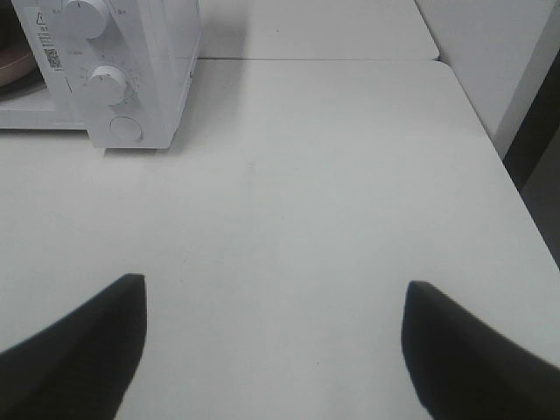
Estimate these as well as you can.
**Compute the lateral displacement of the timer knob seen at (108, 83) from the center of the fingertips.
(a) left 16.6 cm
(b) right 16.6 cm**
(a) left 16.6 cm

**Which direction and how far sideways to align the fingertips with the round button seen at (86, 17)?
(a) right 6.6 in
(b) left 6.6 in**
(b) left 6.6 in

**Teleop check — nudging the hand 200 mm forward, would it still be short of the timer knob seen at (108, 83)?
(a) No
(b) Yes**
(b) Yes

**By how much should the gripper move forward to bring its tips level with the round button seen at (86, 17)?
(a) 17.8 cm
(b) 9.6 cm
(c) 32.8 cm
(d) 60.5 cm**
(c) 32.8 cm

